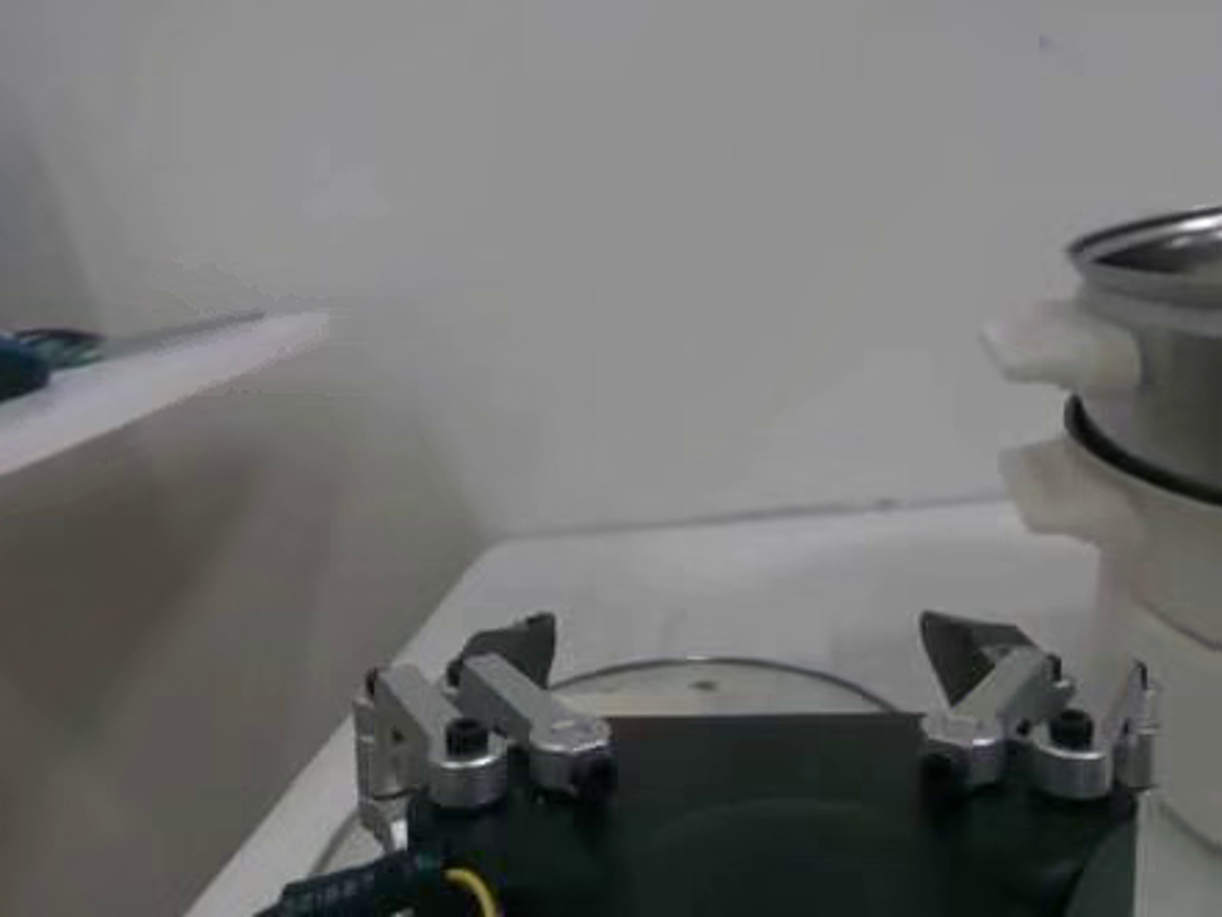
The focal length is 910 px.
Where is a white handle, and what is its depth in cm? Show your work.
Location: (1057, 344)
Edge pixels: (987, 346), (1137, 346)
Span in pixels = 1137 - 987 = 150 px
Real span ≈ 5.3 cm
Depth = focal length * real span / span in pixels = 910 * 5.3 / 150 = 32.2 cm
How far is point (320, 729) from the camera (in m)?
0.832
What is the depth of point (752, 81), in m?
0.636
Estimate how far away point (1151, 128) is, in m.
0.614
